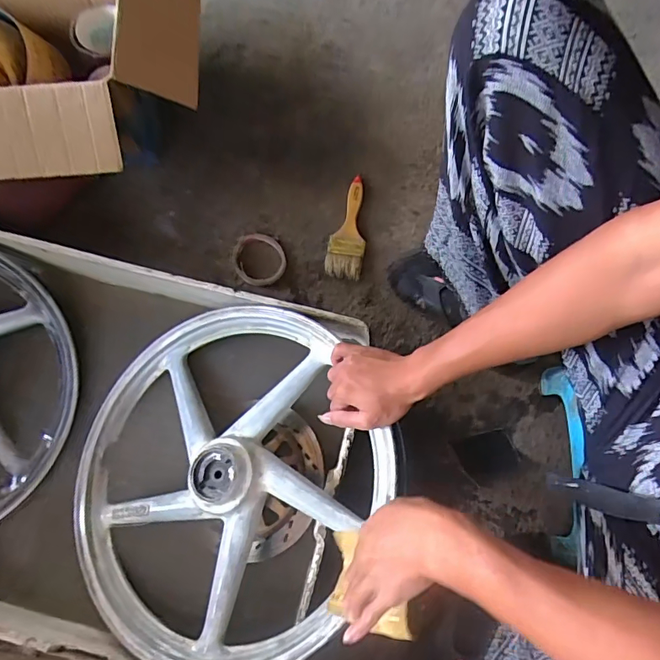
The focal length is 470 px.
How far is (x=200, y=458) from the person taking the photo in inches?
23.39

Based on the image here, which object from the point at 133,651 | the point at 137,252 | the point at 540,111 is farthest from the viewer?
the point at 137,252

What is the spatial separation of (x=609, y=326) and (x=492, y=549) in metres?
0.199

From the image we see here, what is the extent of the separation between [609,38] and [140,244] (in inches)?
26.07

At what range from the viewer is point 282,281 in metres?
0.779

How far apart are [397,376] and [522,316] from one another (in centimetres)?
15.7

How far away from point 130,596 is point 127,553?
5.4 cm

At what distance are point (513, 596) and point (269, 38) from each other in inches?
37.02

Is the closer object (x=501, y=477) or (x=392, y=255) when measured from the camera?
(x=501, y=477)

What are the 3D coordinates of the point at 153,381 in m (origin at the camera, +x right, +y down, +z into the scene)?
(-0.253, 0.076, 0.703)

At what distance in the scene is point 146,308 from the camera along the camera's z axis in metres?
0.760

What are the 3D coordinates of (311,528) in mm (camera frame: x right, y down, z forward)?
(-23, 249, 585)

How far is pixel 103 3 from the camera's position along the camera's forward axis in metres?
0.789

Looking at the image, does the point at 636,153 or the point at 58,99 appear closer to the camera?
the point at 636,153

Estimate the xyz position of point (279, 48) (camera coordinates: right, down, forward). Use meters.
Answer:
(-0.089, -0.507, 0.893)

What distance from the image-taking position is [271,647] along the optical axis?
0.519 m

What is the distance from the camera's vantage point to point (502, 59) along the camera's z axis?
33.9 cm

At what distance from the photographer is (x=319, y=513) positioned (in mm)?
549

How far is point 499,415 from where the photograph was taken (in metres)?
0.706

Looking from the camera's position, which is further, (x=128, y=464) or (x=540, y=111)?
(x=128, y=464)

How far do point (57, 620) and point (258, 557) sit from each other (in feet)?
0.862

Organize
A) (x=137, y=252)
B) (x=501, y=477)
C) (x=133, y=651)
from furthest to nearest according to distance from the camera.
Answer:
(x=137, y=252) > (x=501, y=477) > (x=133, y=651)

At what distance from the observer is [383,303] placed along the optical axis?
763 mm
